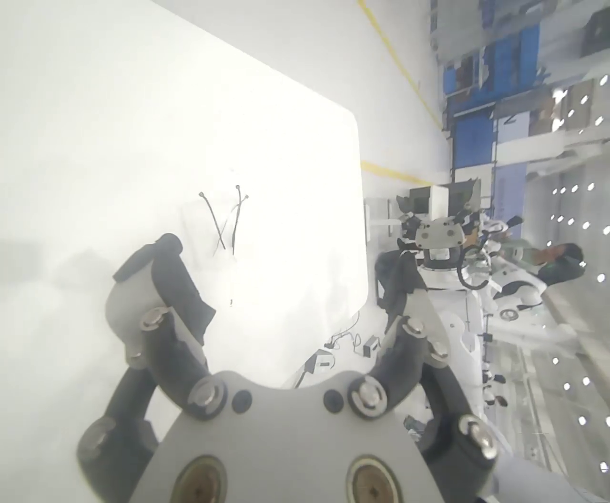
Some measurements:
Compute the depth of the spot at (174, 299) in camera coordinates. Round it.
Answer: 9 centimeters
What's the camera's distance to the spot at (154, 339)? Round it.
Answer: 7 centimeters
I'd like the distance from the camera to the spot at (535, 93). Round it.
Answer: 392 centimeters
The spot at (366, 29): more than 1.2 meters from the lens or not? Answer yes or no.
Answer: yes
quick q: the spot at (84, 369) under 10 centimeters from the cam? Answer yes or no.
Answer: no
